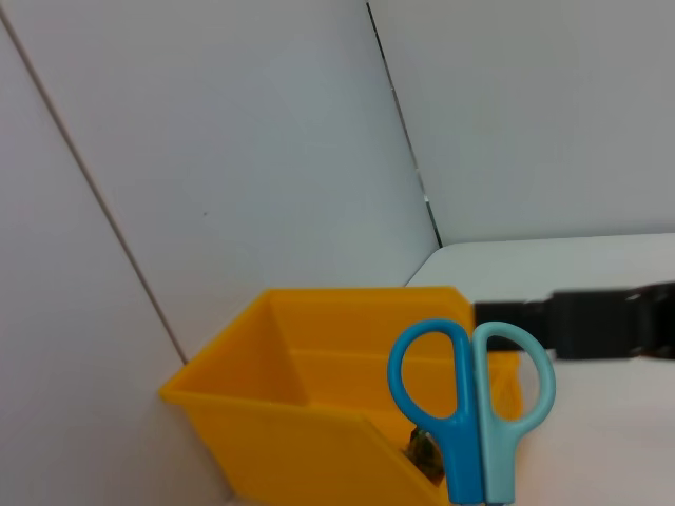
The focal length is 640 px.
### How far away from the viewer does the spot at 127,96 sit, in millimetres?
463 millimetres

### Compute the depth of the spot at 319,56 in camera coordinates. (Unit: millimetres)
638 millimetres

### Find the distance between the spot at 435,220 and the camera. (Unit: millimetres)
808 millimetres

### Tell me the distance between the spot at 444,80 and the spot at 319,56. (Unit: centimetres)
15.2 centimetres

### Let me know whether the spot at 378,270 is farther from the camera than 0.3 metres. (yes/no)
Yes

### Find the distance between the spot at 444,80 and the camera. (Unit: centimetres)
70.5 centimetres

